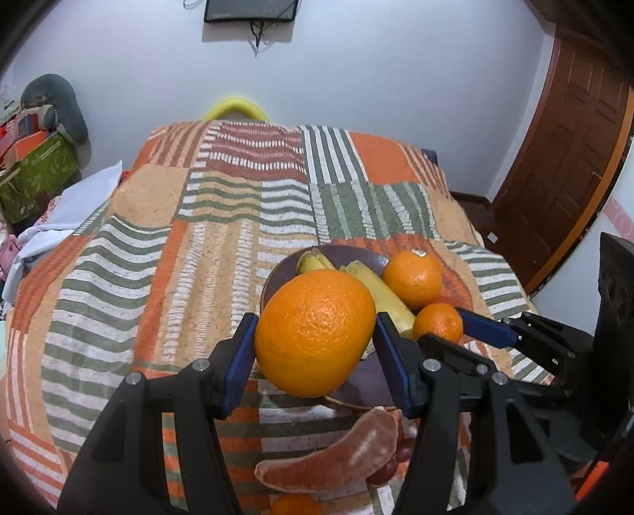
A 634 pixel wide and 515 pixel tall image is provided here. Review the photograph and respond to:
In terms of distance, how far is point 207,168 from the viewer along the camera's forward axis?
1.101 ft

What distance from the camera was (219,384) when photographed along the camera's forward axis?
67 millimetres

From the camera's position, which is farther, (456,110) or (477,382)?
(456,110)

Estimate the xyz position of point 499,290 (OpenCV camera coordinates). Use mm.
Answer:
(277, 53, 296)

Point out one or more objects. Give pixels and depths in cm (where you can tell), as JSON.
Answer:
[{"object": "wooden door", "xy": [563, 159]}, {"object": "peeled pomelo segment", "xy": [337, 460], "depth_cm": 12.0}, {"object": "dark plate", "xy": [277, 277], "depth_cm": 23.2}, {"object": "striped patchwork bedspread", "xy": [159, 258], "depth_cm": 22.5}, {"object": "small mandarin", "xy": [295, 505]}]

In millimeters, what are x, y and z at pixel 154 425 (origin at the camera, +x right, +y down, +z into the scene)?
(-52, 54, 50)

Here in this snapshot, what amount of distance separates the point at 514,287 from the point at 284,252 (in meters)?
0.38

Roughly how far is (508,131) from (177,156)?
2.19 metres

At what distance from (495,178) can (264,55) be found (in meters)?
2.03

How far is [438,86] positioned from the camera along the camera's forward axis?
104.6cm

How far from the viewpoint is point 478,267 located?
318mm

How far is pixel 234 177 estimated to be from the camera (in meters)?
0.35

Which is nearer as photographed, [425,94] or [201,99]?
[201,99]

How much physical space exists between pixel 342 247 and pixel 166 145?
1.136 feet

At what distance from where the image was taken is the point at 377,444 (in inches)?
5.02

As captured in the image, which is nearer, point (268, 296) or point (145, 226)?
point (268, 296)

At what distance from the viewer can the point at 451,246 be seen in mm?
366

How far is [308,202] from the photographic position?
1.173ft
